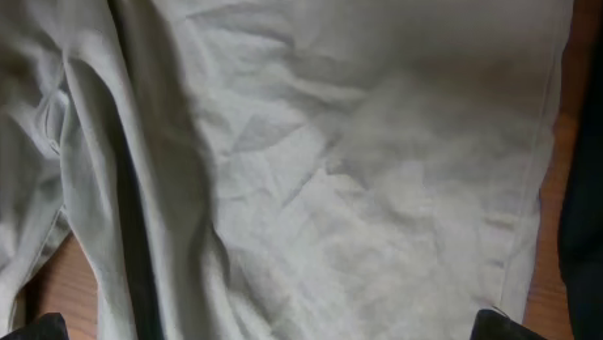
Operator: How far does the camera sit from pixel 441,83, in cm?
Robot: 22.2 cm.
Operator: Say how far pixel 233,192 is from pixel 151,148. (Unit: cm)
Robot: 5.4 cm.
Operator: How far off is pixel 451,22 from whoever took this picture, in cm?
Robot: 22.1 cm.
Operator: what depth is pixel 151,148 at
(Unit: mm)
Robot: 236 mm.
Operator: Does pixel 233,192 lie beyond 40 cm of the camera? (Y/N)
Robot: N.
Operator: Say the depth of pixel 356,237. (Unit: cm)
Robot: 22.6 cm.
